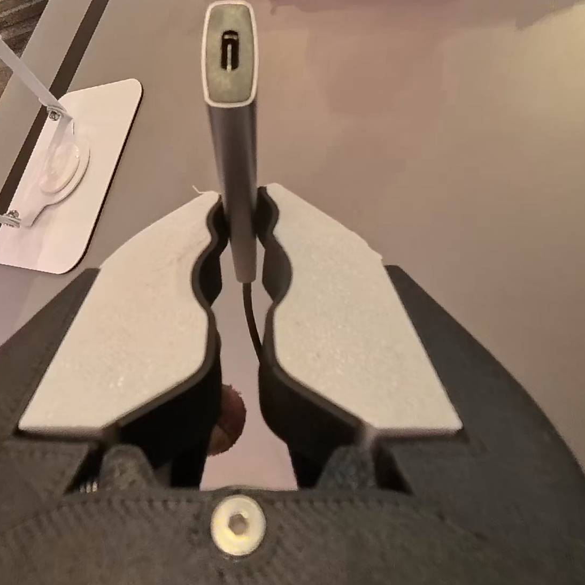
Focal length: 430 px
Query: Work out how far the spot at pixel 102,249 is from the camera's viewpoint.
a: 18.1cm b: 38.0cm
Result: b: 38.0cm
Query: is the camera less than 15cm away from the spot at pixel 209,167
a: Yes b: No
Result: b: No
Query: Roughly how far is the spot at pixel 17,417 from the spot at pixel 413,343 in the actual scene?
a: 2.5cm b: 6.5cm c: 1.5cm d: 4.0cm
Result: b: 6.5cm
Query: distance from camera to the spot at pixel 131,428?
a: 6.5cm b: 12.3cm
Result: a: 6.5cm
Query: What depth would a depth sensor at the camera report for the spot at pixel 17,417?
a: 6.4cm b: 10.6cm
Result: a: 6.4cm
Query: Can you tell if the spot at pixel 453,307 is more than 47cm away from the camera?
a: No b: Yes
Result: a: No
